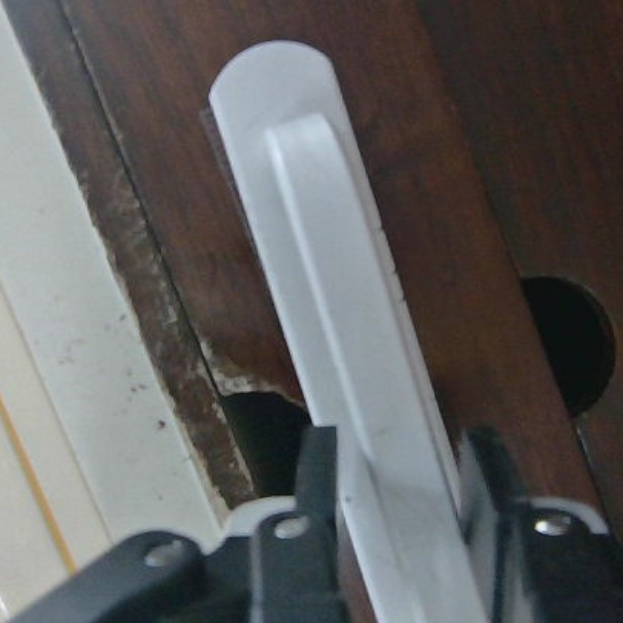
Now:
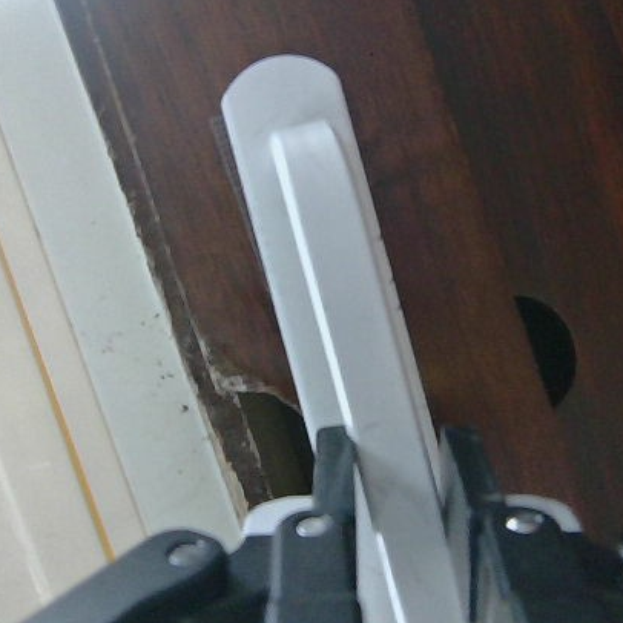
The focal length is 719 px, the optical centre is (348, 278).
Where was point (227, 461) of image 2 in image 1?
[213, 485]
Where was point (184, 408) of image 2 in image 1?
[161, 425]
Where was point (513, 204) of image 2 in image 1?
[539, 170]
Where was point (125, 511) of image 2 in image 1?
[97, 546]
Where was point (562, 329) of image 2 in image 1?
[599, 314]
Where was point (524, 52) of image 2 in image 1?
out of view
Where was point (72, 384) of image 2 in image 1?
[28, 402]
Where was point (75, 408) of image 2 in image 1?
[33, 430]
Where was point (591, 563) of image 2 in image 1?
on the gripper
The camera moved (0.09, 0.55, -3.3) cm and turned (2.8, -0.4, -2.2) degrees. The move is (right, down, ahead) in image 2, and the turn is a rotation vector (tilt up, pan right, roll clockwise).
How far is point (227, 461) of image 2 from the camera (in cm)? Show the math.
Same point in image 1: (213, 485)
Lens distortion: small
Corrected for the turn = (213, 485) rotated by (-2.8, 0.4, 2.2) degrees = (208, 518)
Disparity in y = 518 - 461 = 57 px
Pixels from centre = 518 - 278 = 240 px
Depth = (focal length · move down - pixels from centre · move ahead) / disparity = (719 · 0.55 - 240 · (-3.3)) / 57 = (395.45 - (-792)) / 57 = 1187.45 / 57 = 20.8 cm
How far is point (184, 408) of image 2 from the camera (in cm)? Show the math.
Same point in image 1: (161, 425)
Lens distortion: small
Corrected for the turn = (161, 425) rotated by (-2.8, 0.4, 2.2) degrees = (158, 454)
Disparity in y = 454 - 408 = 46 px
Pixels from centre = 454 - 278 = 176 px
Depth = (focal length · move down - pixels from centre · move ahead) / disparity = (719 · 0.55 - 176 · (-3.3)) / 46 = (395.45 - (-580.8)) / 46 = 976.25 / 46 = 21.2 cm
